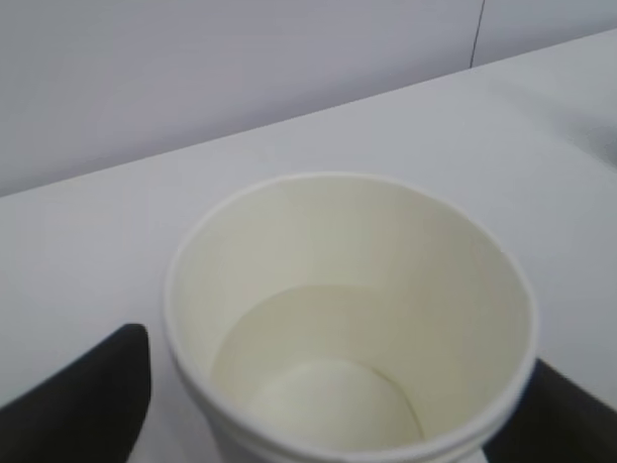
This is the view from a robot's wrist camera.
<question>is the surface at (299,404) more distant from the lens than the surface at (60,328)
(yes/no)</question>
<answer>No</answer>
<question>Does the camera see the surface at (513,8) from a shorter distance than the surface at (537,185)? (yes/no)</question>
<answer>No</answer>
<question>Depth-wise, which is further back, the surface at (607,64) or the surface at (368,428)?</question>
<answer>surface at (607,64)</answer>
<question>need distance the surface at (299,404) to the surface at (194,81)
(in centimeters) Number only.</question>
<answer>21.4</answer>
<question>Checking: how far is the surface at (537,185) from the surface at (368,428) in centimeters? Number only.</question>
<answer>19.0</answer>
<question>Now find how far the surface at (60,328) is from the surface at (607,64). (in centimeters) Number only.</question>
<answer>48.5</answer>
